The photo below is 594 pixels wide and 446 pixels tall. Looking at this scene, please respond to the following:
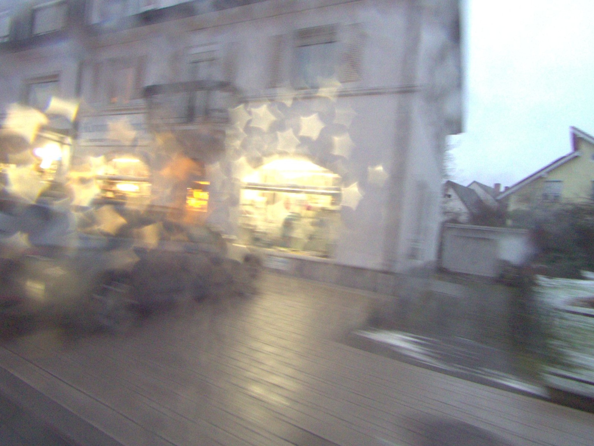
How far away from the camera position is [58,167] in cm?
1390

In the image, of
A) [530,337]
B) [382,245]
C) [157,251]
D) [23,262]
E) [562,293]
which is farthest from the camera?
[562,293]

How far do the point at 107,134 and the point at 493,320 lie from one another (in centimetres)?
1358

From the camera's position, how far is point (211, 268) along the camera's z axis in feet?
18.9

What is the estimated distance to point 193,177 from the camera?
11.9 meters

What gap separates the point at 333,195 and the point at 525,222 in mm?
24946

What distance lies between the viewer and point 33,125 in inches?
501

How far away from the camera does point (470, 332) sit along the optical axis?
28.1ft

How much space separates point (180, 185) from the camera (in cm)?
1161

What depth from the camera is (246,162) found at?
34.1ft

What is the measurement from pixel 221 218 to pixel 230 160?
163cm

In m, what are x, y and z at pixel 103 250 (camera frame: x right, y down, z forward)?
(-2.15, 0.30, 4.01)

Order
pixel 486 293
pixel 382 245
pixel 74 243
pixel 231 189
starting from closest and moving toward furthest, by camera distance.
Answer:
pixel 74 243
pixel 382 245
pixel 231 189
pixel 486 293

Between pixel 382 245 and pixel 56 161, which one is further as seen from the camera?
pixel 56 161

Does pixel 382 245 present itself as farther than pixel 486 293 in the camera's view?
No

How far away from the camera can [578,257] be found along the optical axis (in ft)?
63.2

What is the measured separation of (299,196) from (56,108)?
1066cm

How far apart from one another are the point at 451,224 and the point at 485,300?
367 inches

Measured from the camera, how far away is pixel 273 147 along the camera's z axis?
1005 centimetres

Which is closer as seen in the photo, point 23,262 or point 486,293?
point 23,262

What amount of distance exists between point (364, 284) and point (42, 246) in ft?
22.0

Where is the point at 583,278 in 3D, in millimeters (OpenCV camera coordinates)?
(14348, 2692, 18684)

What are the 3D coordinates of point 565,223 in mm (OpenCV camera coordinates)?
(17834, 80, 24846)
